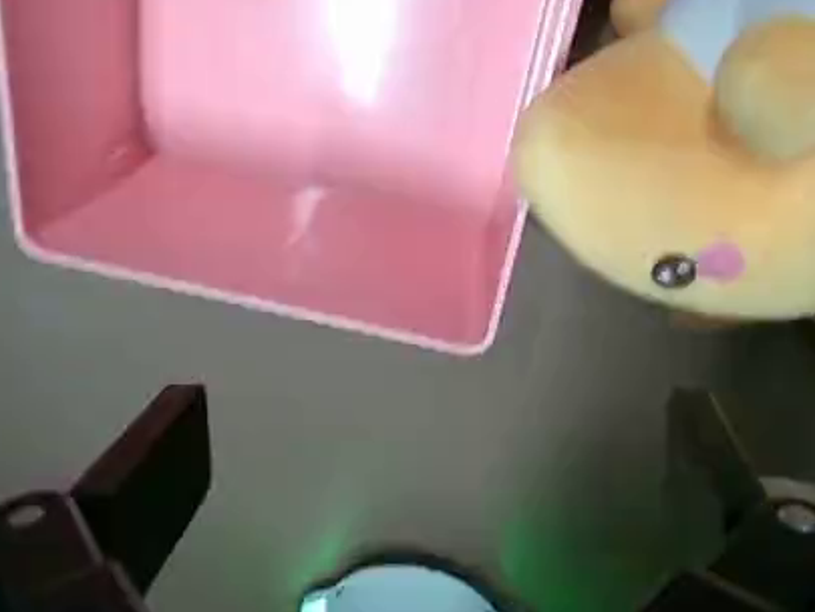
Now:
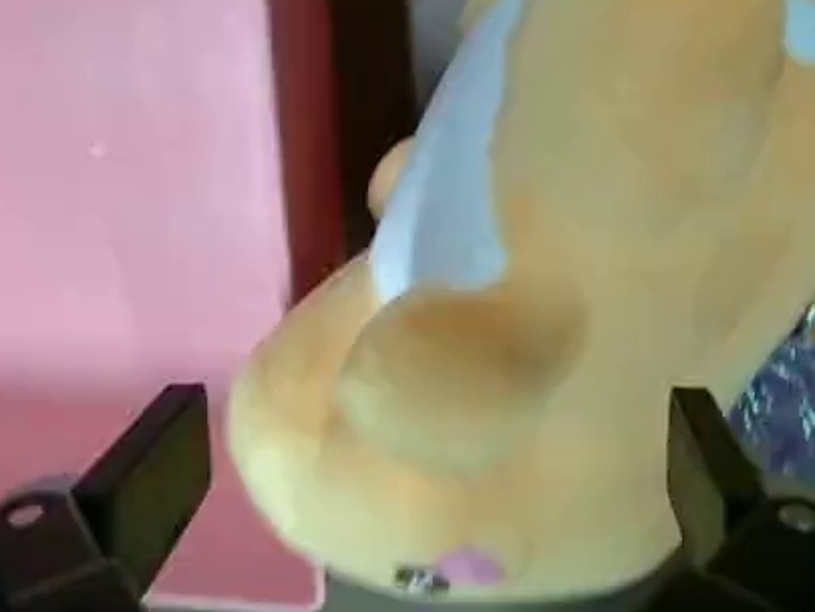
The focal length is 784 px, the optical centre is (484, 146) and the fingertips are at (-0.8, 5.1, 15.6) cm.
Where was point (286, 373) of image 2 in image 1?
[591, 100]
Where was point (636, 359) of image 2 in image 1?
out of view
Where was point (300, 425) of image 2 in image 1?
[604, 135]
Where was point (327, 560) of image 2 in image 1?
[587, 251]
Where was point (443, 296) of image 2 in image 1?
[803, 21]
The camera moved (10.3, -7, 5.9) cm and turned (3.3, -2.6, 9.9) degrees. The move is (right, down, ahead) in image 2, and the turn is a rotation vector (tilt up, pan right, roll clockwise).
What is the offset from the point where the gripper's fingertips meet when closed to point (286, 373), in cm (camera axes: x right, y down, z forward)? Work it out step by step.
Same point in image 1: (591, 100)
Lens distortion: small
With the camera's turn undone = (591, 100) rotated by (-3.3, 2.6, -9.9) degrees = (621, 124)
Shift in x = 621 - 286 = 335 px
Pixels from centre = 621 - 484 = 137 px
Depth = (focal length * move right - pixels from centre * move ahead) / shift = (784 * 10.3 - 137 * 5.9) / 335 = (8075.2 - 808.3) / 335 = 7266.9 / 335 = 21.7 cm
Right of the camera = (x - centre x) * depth / focal length = (286 - 484) * 21.7 / 784 = -5.5 cm
Down from the camera = (y - centre y) * depth / focal length = (373 - 146) * 21.7 / 784 = 6.3 cm
Offset = (right, down, depth) - fingertips = (-5.5, 6.3, 21.7) - (-0.8, 5.1, 15.6) = (-4.7, 1.2, 6.1) cm
Between the fingers? no
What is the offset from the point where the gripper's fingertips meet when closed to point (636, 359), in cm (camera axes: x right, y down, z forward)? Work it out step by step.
Same point in image 1: out of view, so can't triangulate
Estimated depth ≈ 17.1 cm
Right of the camera = (x - centre x) * depth / focal length = (636 - 484) * 17.1 / 784 = 3.3 cm
Down from the camera = (y - centre y) * depth / focal length = (359 - 146) * 17.1 / 784 = 4.6 cm
Offset = (right, down, depth) - fingertips = (3.3, 4.6, 17.1) - (-0.8, 5.1, 15.6) = (4.1, -0.5, 1.5) cm
Between the fingers? no
